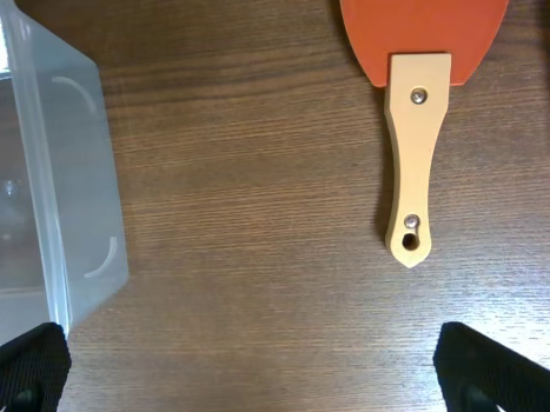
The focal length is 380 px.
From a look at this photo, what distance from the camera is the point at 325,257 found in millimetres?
265

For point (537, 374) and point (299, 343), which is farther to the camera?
point (299, 343)

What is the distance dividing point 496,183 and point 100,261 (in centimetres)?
25.9

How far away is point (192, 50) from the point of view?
256mm

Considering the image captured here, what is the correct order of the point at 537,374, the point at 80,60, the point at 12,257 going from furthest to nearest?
the point at 12,257 → the point at 80,60 → the point at 537,374

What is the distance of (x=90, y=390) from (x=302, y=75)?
28.4 cm

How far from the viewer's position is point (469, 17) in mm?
231

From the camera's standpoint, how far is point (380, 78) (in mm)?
238

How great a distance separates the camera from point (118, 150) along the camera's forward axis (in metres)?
0.267

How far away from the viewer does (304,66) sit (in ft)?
0.831

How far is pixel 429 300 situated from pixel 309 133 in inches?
5.43

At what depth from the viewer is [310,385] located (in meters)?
0.276

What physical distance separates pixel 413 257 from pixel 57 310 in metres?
0.204

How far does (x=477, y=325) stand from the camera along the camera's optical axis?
0.867 ft

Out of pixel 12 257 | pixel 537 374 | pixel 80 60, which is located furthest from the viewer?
pixel 12 257

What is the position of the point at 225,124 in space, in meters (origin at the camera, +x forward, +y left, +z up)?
(0.260, 0.034, 0.056)

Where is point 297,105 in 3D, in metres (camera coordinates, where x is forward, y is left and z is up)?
(0.256, -0.014, 0.067)

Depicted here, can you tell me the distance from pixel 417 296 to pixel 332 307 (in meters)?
0.057

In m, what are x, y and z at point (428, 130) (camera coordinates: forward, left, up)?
(0.237, -0.092, 0.046)

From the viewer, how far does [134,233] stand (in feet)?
0.893

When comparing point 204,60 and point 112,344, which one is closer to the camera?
point 204,60

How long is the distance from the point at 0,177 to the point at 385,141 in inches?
11.11
